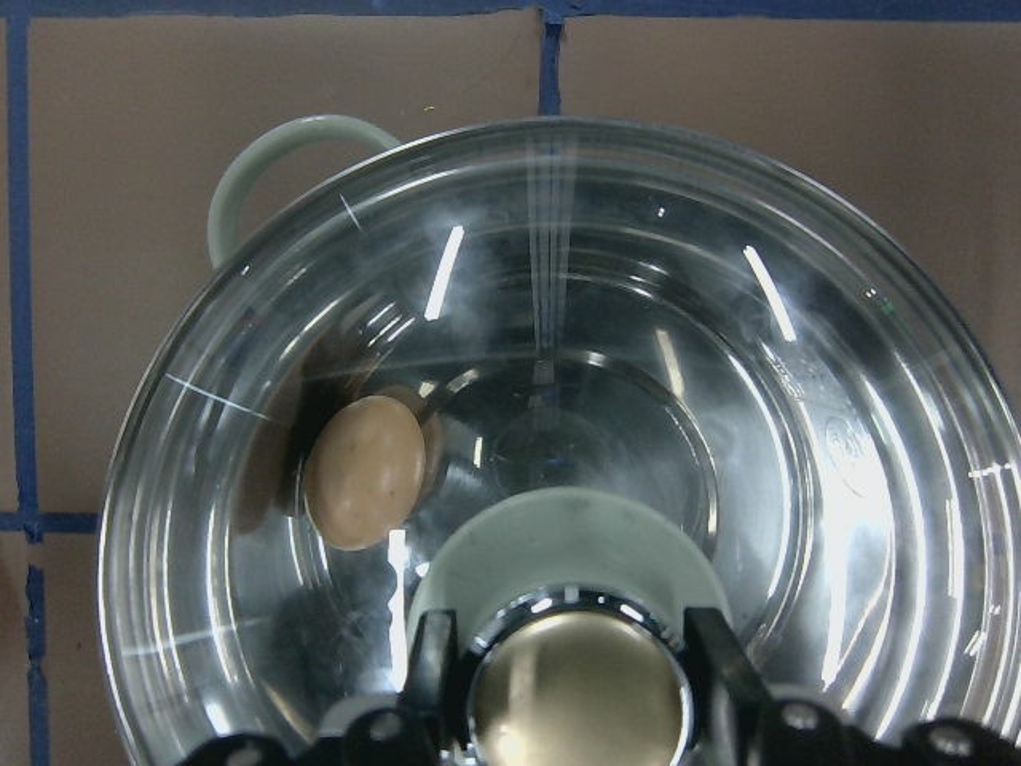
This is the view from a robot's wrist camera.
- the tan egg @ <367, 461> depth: 264mm
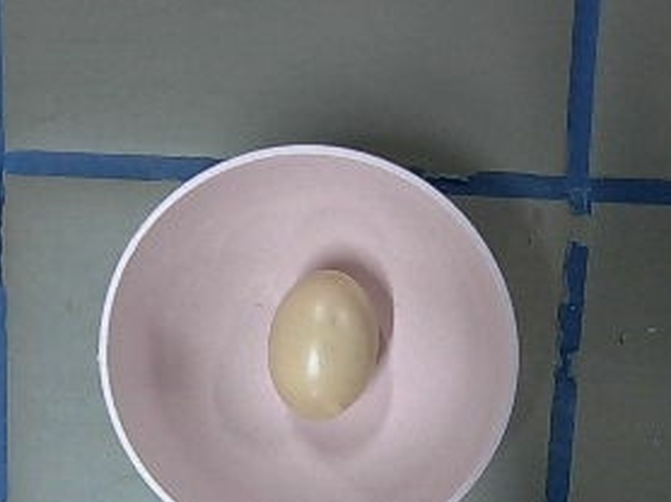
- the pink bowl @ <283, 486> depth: 449mm
